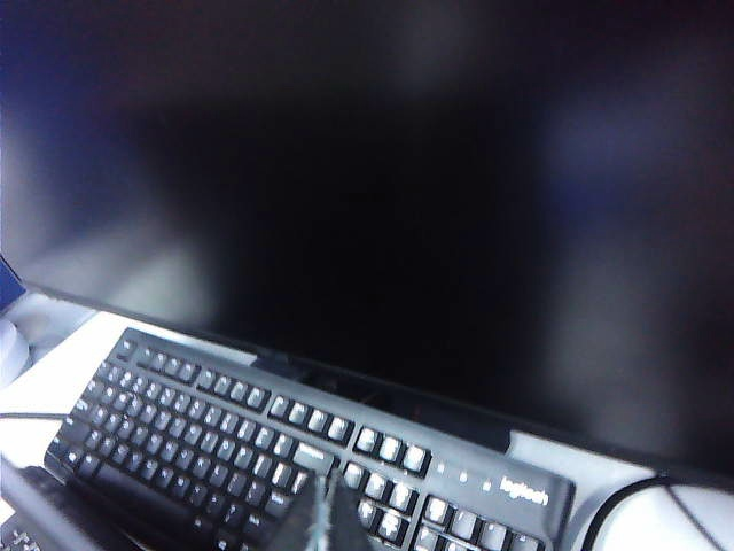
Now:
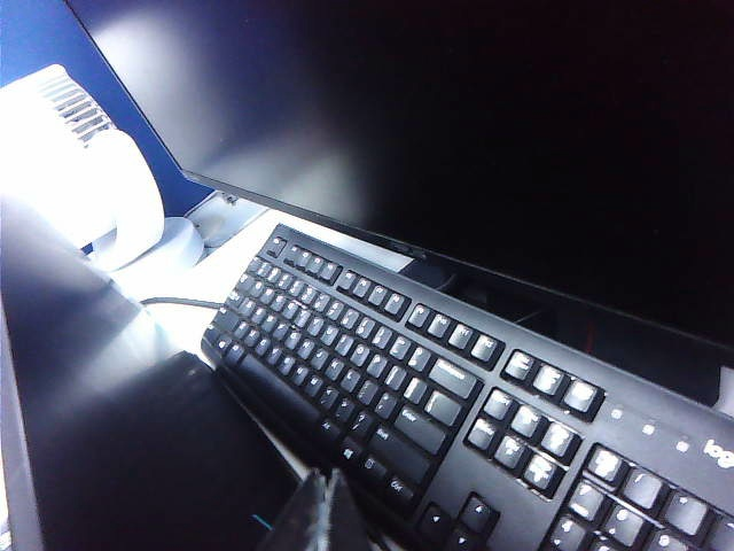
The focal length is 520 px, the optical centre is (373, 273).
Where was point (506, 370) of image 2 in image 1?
[357, 445]
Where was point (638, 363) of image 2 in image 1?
[452, 426]
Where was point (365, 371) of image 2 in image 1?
[232, 464]
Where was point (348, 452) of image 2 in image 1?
[222, 544]
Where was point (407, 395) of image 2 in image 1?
[275, 481]
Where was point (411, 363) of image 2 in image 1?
[275, 451]
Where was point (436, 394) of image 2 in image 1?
[300, 475]
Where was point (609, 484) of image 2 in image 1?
[441, 526]
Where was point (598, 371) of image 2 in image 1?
[426, 436]
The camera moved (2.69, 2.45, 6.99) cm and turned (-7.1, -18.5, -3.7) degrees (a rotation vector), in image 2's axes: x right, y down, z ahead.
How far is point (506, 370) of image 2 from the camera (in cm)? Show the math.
In image 1: (357, 445)
Lens distortion: small
Corrected for the turn = (357, 445) rotated by (7.1, 18.5, 3.7) degrees = (518, 385)
Parallax in y = 385 − 370 = 15 px
Pixels from centre = 385 − 273 = 112 px
Depth = (focal length × move down − pixels from centre × move ahead) ÷ parallax = (520 × 2.45 − 112 × 6.99) ÷ 15 = (1274 − 782.88) ÷ 15 = 491.12 ÷ 15 = 32.7 cm
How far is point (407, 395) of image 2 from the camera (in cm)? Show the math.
In image 1: (275, 481)
Lens distortion: small
Corrected for the turn = (275, 481) rotated by (7.1, 18.5, 3.7) degrees = (435, 406)
Parallax in x = 435 − 407 = 28 px
Pixels from centre = 435 − 373 = 62 px
Depth = (focal length × move right − pixels from centre × move ahead) ÷ parallax = (520 × 2.69 − 62 × 6.99) ÷ 28 = (1398.8 − 433.38) ÷ 28 = 965.42 ÷ 28 = 34.5 cm
